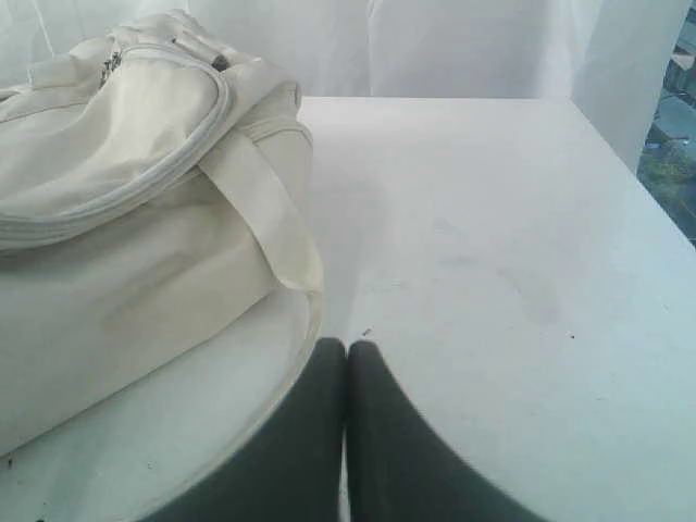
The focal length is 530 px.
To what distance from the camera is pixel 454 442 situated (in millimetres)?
283

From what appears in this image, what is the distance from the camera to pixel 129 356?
0.295 meters

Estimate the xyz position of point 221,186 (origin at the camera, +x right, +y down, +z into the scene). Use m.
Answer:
(-0.073, -0.029, 0.312)

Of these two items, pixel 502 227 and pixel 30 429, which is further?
pixel 502 227

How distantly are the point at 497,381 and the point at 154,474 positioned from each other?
19.3 centimetres

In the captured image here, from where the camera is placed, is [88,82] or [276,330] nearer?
[276,330]

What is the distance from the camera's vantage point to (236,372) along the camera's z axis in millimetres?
326

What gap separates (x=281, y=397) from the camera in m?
0.309

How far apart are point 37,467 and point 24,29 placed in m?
0.636

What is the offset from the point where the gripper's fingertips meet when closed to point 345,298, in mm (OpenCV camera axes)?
(-1, 12, 262)

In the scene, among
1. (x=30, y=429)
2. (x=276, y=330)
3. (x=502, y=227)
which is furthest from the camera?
(x=502, y=227)

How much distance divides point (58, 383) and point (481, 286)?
27.1cm

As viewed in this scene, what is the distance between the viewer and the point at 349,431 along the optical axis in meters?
0.098

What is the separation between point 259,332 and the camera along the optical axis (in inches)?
13.77

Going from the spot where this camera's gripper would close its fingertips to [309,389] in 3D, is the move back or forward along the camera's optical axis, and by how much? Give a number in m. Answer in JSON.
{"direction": "back", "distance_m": 0.028}

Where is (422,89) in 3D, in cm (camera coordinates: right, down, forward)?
(10.6, -20.8, 75.8)

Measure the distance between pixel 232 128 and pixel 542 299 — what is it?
0.779 ft

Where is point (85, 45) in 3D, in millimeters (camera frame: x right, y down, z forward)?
(-230, -169, 475)

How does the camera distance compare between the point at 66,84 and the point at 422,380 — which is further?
the point at 66,84

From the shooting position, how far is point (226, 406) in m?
0.306

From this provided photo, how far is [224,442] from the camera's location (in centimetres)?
28.3

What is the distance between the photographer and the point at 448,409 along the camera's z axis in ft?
0.985

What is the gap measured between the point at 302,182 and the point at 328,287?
88mm

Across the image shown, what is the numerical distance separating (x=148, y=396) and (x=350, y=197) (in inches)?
10.11

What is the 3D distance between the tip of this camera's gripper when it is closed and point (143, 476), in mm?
203

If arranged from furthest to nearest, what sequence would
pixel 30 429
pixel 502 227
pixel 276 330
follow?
pixel 502 227 → pixel 276 330 → pixel 30 429

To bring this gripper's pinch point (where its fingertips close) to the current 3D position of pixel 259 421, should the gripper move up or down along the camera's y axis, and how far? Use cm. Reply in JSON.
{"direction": "down", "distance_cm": 6.9}
